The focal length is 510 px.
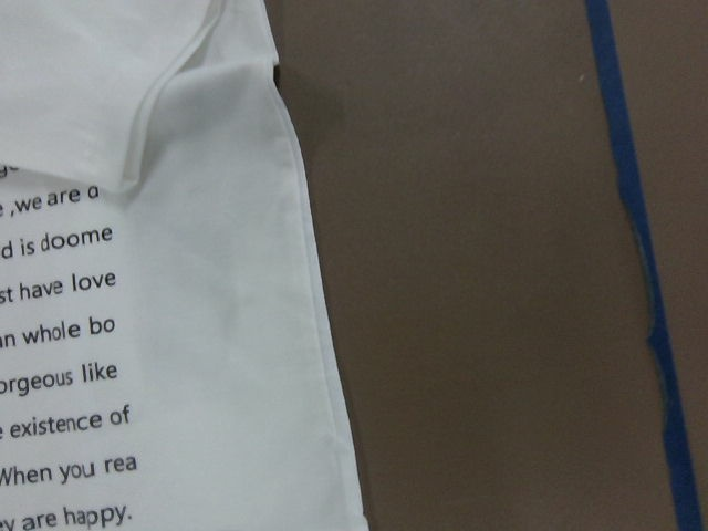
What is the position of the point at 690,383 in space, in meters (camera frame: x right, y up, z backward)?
(0.143, -0.051, -0.217)

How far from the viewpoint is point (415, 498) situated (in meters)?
0.229

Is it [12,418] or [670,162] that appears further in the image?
[12,418]

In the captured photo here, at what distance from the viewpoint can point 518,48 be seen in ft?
0.775

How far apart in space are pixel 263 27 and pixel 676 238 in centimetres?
21.3

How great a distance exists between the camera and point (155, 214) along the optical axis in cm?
25.2

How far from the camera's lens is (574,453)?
222 mm

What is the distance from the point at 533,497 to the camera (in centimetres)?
22.3

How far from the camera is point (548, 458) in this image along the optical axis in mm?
223

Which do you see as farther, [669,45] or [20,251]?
[20,251]

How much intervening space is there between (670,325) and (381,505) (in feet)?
0.490

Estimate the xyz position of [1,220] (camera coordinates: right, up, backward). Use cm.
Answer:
(-18.2, 2.2, -26.2)

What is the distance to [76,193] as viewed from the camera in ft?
0.847

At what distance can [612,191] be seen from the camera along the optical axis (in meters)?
0.227

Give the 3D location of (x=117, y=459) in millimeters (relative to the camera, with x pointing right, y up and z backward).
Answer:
(-115, -95, -247)

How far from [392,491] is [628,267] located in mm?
145

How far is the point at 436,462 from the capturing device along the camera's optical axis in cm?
22.9

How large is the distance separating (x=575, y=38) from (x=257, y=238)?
0.174 metres

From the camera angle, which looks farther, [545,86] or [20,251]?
[20,251]

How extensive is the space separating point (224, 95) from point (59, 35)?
9.5 cm

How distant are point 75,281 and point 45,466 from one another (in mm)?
92
